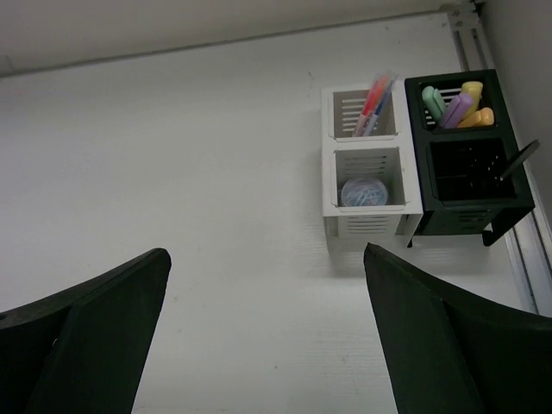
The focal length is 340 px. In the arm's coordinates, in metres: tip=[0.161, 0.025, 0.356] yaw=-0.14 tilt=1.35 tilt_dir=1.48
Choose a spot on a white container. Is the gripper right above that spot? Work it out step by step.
White container: pixel (382, 155)
Going straight down, the gripper lands at: (327, 340)
Error right in the image ≈ 0.089 m
Error up in the image ≈ 0.192 m
Image right, in the arm's axes = (cos(yaw), sin(yaw)) = (cos(-0.14), sin(-0.14)) = (0.990, -0.140)
Image up, in the arm's axes = (-sin(yaw), cos(yaw)) = (0.140, 0.990)
Move = error right · image right + error up · image up = 0.089 · (0.990, -0.140) + 0.192 · (0.140, 0.990) = (0.115, 0.178) m
New position = tip + move = (0.161, 0.025) + (0.115, 0.178) = (0.276, 0.203) m
Length of the move = √(0.115² + 0.178²) = 0.212 m
Lined up (within 0.02 m)? 0.212 ≥ 0.02, so no
